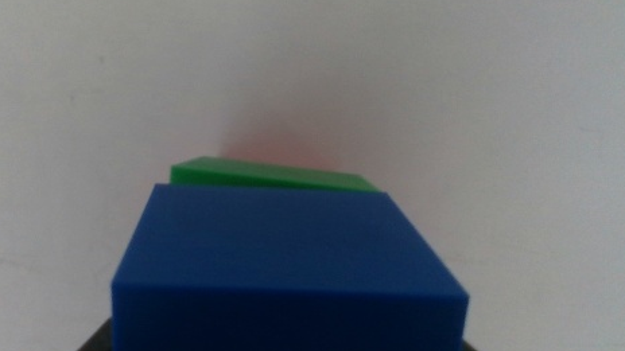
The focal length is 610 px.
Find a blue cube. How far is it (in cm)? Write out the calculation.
Location: (291, 301)
Opposite edges: (113, 314), (465, 314)
Size in the image = 465 - 113 = 352 px
Actual size: about 5.2 cm
Depth = focal length * actual size / size in the image = 610 * 5.2 / 352 = 9.0 cm
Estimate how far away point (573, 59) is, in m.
0.226
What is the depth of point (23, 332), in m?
0.253
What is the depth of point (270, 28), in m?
0.230
